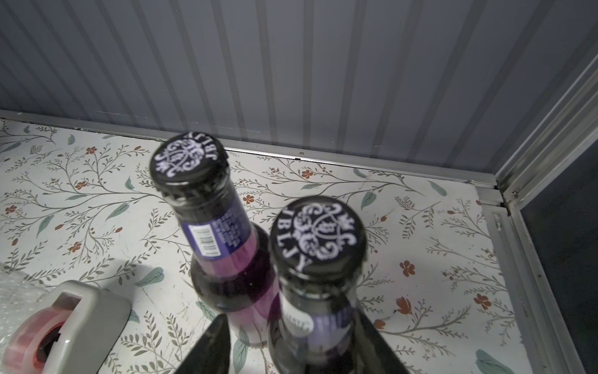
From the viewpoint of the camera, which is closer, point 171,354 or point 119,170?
point 171,354

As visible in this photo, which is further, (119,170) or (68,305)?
(119,170)

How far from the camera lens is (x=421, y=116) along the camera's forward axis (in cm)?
33.3

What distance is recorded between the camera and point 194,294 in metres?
0.27

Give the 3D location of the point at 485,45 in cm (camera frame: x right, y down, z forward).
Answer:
(19.3, -13.7, 26.2)

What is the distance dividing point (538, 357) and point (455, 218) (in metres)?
0.14

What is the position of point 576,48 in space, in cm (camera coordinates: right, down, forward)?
(27.1, -12.6, 24.8)

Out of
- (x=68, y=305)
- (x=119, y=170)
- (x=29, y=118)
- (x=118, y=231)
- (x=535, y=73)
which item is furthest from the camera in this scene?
(x=29, y=118)

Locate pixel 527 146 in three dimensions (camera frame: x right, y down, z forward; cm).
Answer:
(29.8, -4.9, 33.0)

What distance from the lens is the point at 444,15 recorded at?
252mm

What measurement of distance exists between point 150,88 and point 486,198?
1.721 feet

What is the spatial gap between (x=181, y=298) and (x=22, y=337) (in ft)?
0.39

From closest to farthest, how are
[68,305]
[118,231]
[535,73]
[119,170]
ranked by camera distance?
[68,305] → [535,73] → [118,231] → [119,170]

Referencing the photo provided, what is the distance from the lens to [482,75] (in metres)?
0.28

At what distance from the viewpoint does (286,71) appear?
328 millimetres

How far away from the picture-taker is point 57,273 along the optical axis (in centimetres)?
28.2

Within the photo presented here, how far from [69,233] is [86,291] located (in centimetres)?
14.1

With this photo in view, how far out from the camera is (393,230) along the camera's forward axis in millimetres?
312

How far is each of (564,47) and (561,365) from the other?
282mm

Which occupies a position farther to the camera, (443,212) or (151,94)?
(151,94)

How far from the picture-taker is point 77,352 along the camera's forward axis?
0.21 metres

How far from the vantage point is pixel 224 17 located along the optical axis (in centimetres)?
29.7

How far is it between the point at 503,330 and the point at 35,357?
412mm
